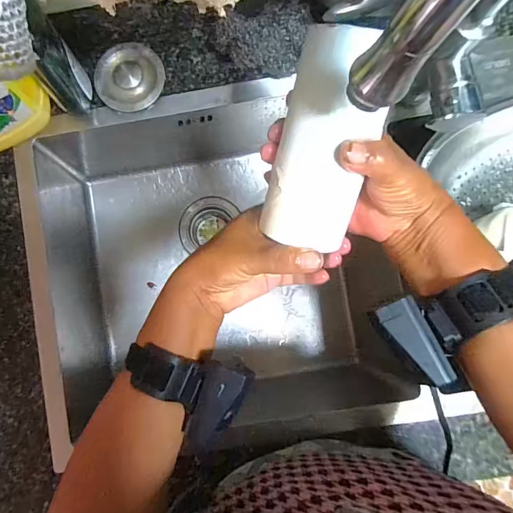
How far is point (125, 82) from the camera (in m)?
0.47
